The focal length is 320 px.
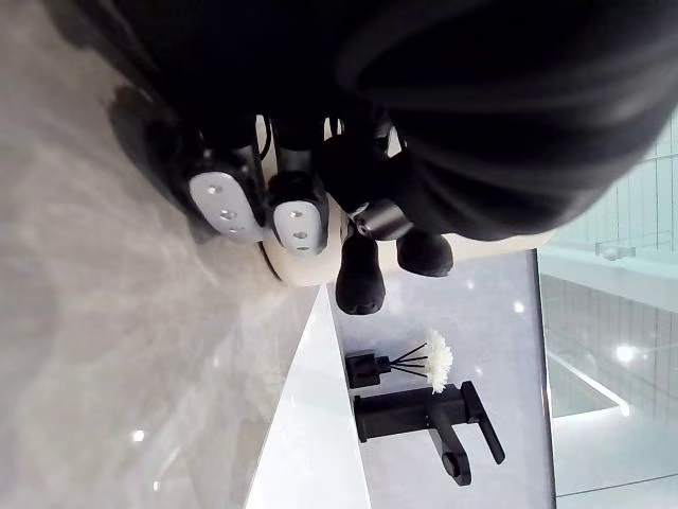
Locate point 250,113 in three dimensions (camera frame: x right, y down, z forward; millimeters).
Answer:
(-22, -34, 72)

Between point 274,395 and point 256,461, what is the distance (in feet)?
0.07

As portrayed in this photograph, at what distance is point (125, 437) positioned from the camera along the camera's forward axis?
0.154 feet

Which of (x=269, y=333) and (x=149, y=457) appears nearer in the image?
(x=149, y=457)

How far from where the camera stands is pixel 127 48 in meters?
0.06

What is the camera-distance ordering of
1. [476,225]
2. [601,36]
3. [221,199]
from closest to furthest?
1. [601,36]
2. [476,225]
3. [221,199]

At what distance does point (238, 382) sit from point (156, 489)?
0.100ft

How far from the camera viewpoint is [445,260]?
8.7cm

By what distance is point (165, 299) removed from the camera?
0.06m

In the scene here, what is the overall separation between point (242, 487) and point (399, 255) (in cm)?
7.1

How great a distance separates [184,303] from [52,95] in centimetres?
3.9

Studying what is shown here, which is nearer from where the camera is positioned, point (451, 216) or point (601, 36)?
point (601, 36)

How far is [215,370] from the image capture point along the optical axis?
71 mm

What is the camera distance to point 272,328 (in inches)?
4.59

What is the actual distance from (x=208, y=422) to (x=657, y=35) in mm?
90

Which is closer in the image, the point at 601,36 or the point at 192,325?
the point at 601,36

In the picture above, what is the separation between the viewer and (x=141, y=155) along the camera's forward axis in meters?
0.06

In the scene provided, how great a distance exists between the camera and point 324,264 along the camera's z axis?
137 millimetres

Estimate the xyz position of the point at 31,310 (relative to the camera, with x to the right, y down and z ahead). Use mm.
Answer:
(-37, 5, 36)

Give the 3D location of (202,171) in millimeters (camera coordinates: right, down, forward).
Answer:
(-34, -22, 75)

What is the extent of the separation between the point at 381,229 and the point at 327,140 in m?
0.03

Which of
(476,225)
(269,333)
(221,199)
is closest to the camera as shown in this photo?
(476,225)

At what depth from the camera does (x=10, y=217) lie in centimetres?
3.6
